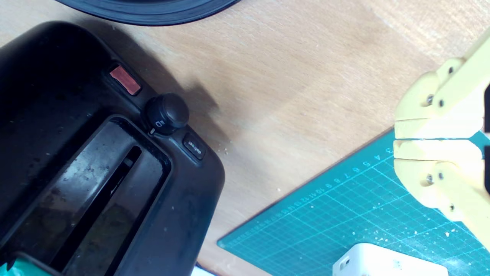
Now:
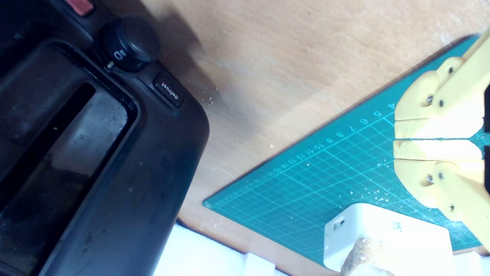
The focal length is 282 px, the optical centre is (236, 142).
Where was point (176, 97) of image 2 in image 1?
[199, 152]
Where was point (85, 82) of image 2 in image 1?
[134, 145]
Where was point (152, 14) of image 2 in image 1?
[181, 87]
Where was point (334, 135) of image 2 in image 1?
[332, 181]
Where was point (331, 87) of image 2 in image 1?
[326, 141]
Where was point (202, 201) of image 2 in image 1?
[216, 241]
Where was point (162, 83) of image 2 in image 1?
[189, 142]
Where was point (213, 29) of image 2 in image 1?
[229, 98]
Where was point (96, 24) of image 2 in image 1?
[142, 101]
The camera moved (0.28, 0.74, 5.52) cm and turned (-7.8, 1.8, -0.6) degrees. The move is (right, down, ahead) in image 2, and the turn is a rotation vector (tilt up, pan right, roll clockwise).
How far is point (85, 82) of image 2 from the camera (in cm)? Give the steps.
Same point in image 1: (134, 145)
Lens distortion: small
Without the rotation = (134, 145) rotated by (7.8, -1.8, 0.6) degrees = (123, 105)
Shift in x = 123 - 85 = 38 px
Pixels from centre = 123 - 236 = -113 px
Depth = (focal length · move right - pixels from centre · move ahead) / shift = (282 · 0.28 - (-113) · 5.52) / 38 = (78.96 - (-623.76)) / 38 = 702.72 / 38 = 18.5 cm
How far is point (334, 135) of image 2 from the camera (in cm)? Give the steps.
Same point in image 1: (332, 181)
Lens distortion: small
Without the rotation = (332, 181) rotated by (7.8, -1.8, 0.6) degrees = (321, 143)
Shift in x = 321 - 334 = -13 px
Pixels from centre = 321 - 236 = 85 px
Depth = (focal length · move right - pixels from centre · move ahead) / shift = (282 · 0.28 - 85 · 5.52) / (-13) = (78.96 - 469.2) / (-13) = -390.24 / (-13) = 30.0 cm
